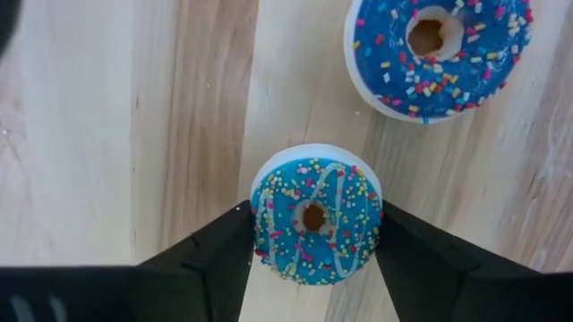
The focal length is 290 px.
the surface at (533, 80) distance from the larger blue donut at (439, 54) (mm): 38
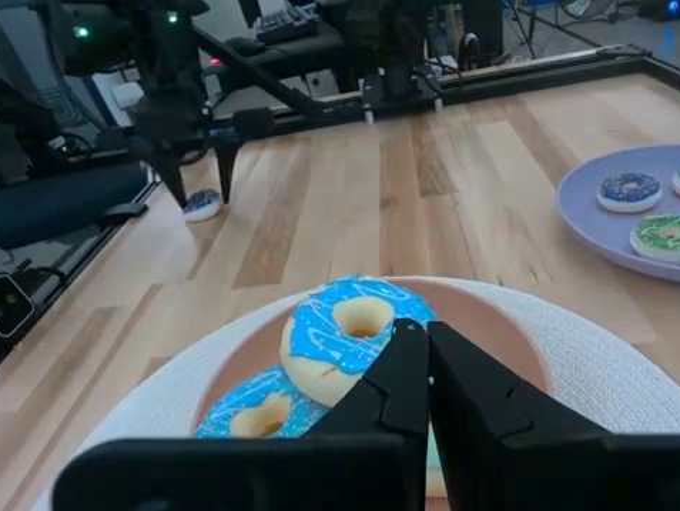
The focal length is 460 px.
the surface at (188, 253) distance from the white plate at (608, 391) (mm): 406
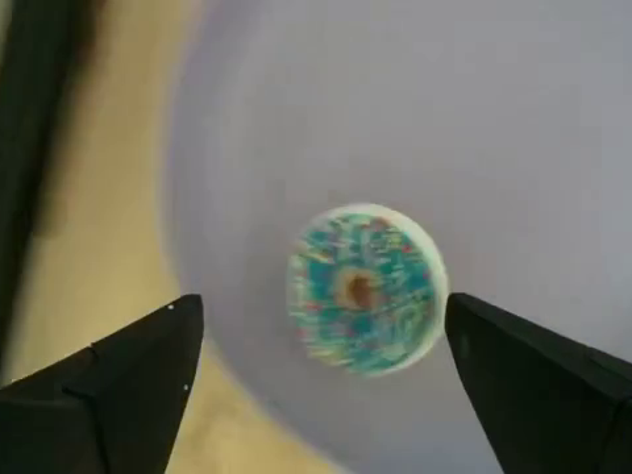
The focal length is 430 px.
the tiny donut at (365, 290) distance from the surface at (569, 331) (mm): 65
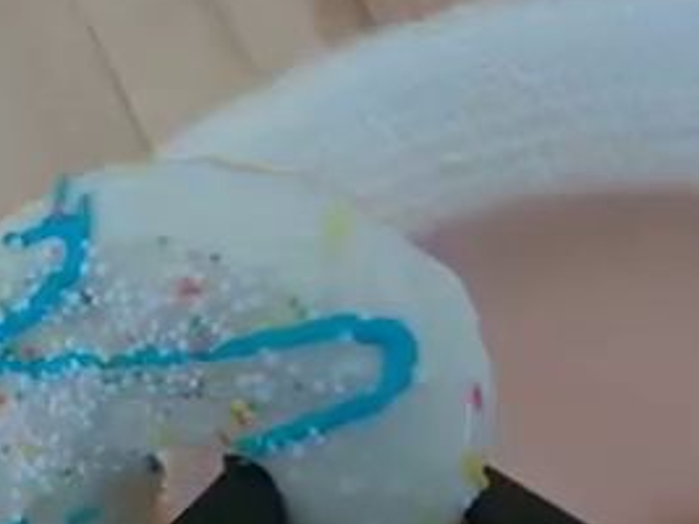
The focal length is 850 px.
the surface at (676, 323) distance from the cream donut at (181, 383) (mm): 126
